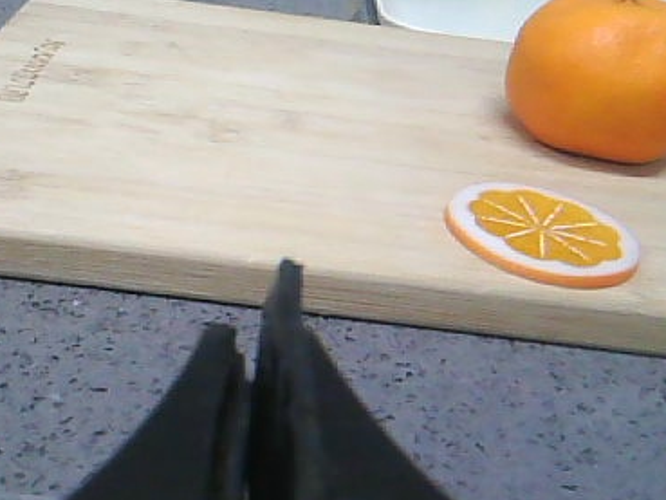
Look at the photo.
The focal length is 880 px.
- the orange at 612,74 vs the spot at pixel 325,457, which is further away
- Probably the orange at 612,74.
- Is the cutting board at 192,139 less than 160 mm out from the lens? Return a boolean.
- false
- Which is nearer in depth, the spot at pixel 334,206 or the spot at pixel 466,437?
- The spot at pixel 466,437 is in front.
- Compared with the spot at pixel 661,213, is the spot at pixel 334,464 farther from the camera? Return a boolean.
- false
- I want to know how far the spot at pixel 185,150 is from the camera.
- 301 mm or so.
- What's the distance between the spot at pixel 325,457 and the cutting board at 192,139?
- Somewhere around 238 mm.
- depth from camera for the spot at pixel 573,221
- The spot at pixel 573,221 sits about 292 mm away.
